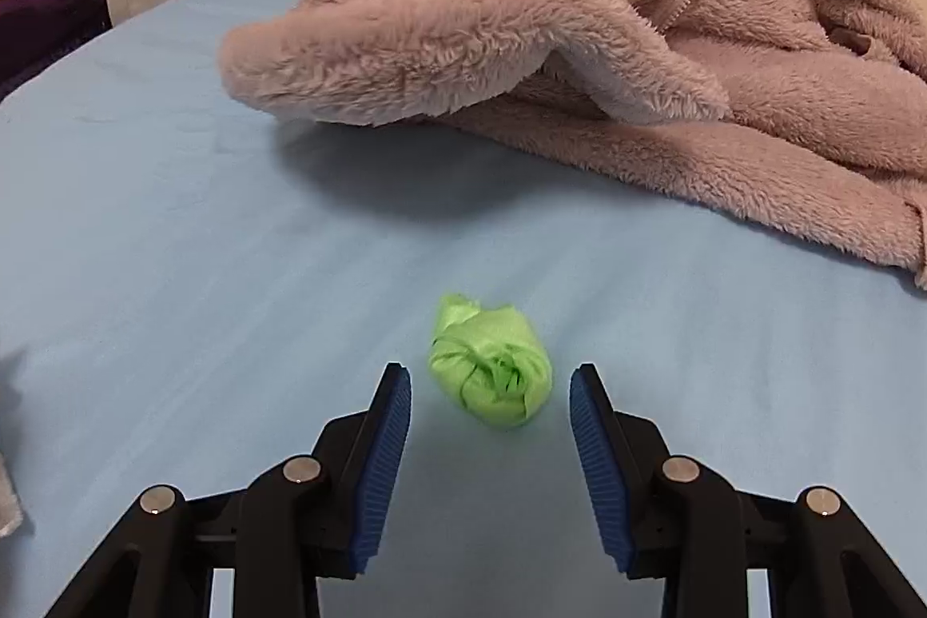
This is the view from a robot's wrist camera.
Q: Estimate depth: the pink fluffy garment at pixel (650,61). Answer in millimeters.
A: 154 millimeters.
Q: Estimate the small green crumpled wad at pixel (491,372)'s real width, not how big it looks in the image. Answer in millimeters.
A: Just about 42 millimeters.
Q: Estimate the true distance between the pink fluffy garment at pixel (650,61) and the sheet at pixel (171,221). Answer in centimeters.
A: About 23.8 centimeters apart.
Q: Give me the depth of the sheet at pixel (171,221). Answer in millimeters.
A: Estimated at 222 millimeters.
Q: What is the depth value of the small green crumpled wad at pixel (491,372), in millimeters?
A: About 155 millimeters from the camera.
